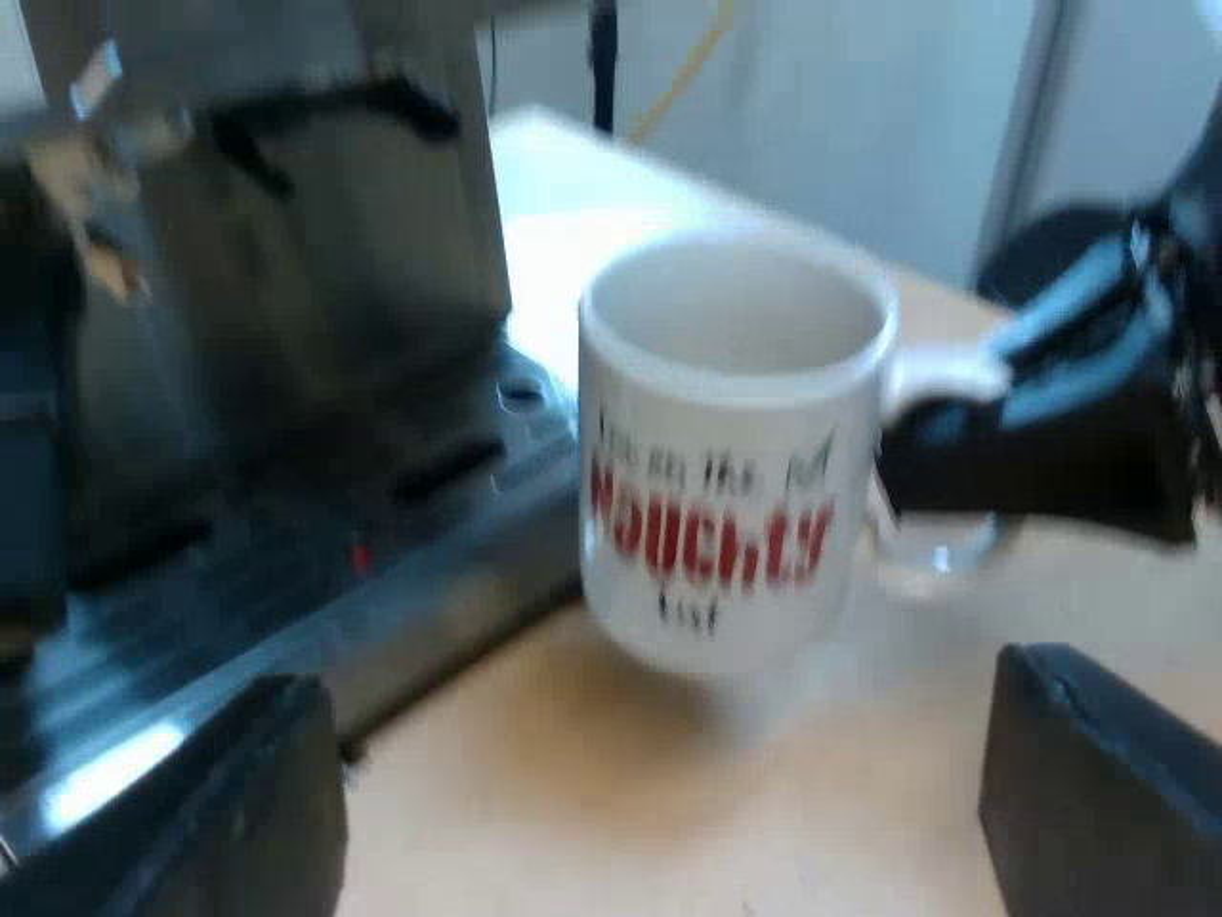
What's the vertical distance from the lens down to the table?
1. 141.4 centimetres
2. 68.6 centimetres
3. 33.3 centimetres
3
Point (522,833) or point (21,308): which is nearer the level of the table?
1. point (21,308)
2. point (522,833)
2
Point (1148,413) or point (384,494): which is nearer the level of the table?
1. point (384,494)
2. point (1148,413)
1
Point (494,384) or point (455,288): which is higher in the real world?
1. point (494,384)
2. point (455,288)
2
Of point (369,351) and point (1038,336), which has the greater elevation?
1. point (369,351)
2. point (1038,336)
2
